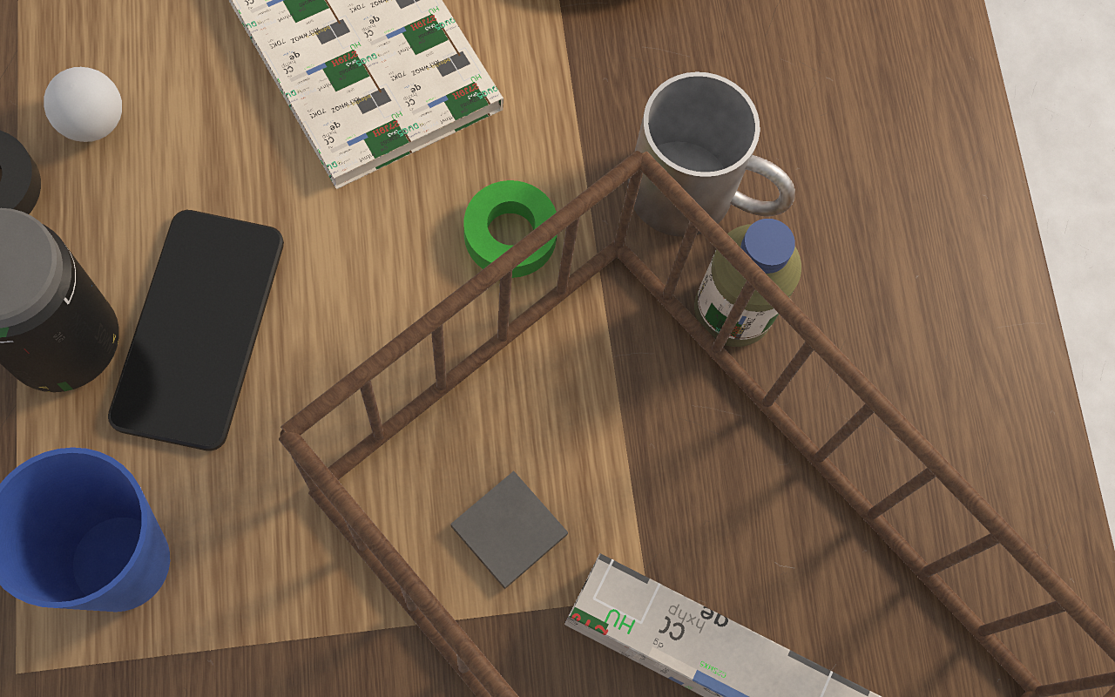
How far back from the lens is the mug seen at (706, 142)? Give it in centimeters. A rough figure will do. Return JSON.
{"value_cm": 90}
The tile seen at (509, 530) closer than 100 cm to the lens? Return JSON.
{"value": true}
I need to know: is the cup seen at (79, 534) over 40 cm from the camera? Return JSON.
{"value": true}
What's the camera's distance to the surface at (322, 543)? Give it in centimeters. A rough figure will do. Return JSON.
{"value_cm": 81}
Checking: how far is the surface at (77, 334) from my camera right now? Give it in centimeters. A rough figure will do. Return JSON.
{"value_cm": 77}
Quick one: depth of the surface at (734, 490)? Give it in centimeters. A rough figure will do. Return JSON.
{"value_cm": 83}
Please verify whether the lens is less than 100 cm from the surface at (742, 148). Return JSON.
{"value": true}
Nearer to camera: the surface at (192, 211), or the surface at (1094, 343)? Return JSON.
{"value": "surface at (192, 211)"}
